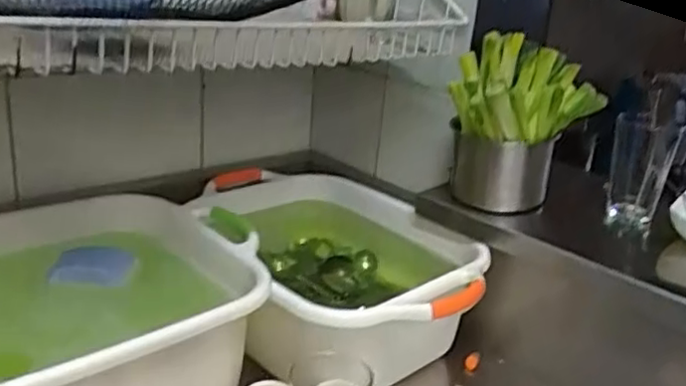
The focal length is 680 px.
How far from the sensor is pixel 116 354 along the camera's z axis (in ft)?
2.124

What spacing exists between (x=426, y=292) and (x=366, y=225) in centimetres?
27.9

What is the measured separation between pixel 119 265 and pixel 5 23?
1.268 ft

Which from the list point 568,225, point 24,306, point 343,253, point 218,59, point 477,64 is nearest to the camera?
point 218,59

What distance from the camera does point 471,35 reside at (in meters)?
0.992

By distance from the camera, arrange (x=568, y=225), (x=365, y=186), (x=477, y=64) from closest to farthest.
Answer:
(x=477, y=64)
(x=365, y=186)
(x=568, y=225)

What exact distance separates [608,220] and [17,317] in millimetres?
791

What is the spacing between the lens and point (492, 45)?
0.947 metres

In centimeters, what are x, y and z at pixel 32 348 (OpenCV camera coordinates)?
(-35.4, 17.7, 77.3)

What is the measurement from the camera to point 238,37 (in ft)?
2.372

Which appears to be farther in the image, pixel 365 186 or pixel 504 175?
pixel 365 186

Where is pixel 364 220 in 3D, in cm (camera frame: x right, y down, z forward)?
(3.5, 4.5, 111.6)

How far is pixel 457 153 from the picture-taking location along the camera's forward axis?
3.316 feet

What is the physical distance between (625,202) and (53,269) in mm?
796

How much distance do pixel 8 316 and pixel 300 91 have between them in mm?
594

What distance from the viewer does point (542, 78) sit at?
95.4 cm

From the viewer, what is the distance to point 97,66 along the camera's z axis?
2.265 ft

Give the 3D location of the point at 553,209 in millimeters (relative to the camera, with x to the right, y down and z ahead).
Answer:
(516, 40, 1663)

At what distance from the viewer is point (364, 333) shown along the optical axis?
86.0 centimetres

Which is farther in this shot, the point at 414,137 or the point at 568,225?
the point at 568,225

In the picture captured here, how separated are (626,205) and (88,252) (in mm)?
752

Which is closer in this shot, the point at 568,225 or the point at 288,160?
the point at 288,160

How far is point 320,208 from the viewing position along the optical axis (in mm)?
1120
